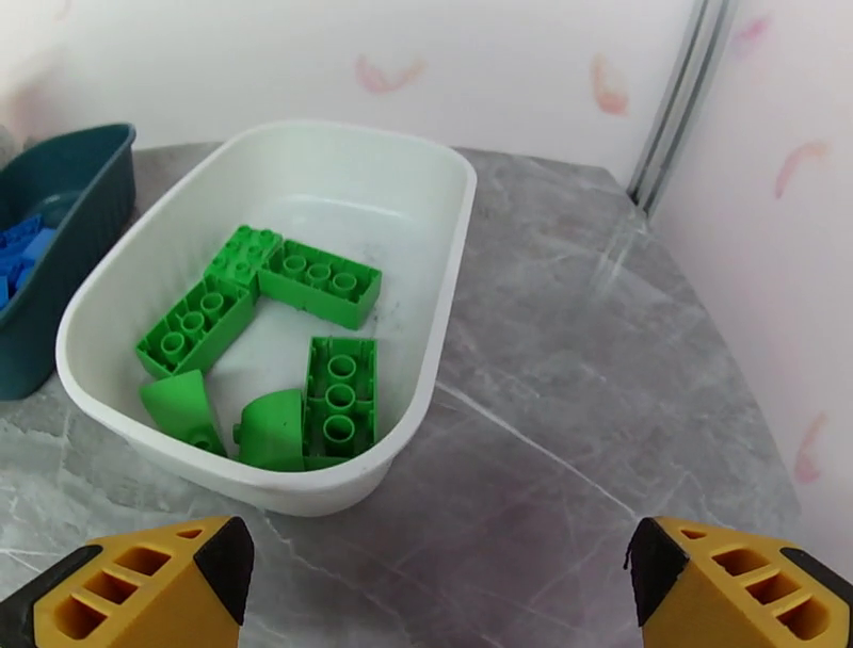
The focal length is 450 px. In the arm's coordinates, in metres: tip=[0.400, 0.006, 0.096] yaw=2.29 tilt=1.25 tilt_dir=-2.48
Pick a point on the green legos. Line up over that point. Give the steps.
Green legos: pixel (320, 284)
Where the gripper would land: (405, 605)
Offset right in the picture ≈ -0.055 m
Offset up in the picture ≈ 0.152 m
Picture right, in the arm's axes = (cos(yaw), sin(yaw)) = (cos(2.29), sin(2.29)) = (-0.659, 0.752)
Picture up, in the arm's axes = (-sin(yaw), cos(yaw)) = (-0.752, -0.659)
Move = offset right × picture right + offset up × picture up = -0.055 × (-0.659, 0.752) + 0.152 × (-0.752, -0.659) = (-0.078, -0.142) m
Target = tip + move = (0.400, 0.006) + (-0.078, -0.142) = (0.322, -0.136) m
Length of the move = √((-0.078)² + (-0.142)²) = 0.162 m
Already lined up (within 0.02 m)? 0.162 ≥ 0.02, so no
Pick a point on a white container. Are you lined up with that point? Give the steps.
White container: pixel (268, 138)
Where the gripper would land: (405, 605)
Offset right in the picture ≈ -0.116 m
Offset up in the picture ≈ 0.255 m
Picture right, in the arm's axes = (cos(yaw), sin(yaw)) = (cos(2.29), sin(2.29)) = (-0.659, 0.752)
Picture up, in the arm's axes = (-sin(yaw), cos(yaw)) = (-0.752, -0.659)
Move = offset right × picture right + offset up × picture up = -0.116 × (-0.659, 0.752) + 0.255 × (-0.752, -0.659) = (-0.115, -0.255) m
Target = tip + move = (0.400, 0.006) + (-0.115, -0.255) = (0.285, -0.249) m
Length of the move = √((-0.115)² + (-0.255)²) = 0.280 m
Lined up (within 0.02 m)? 0.280 ≥ 0.02, so no
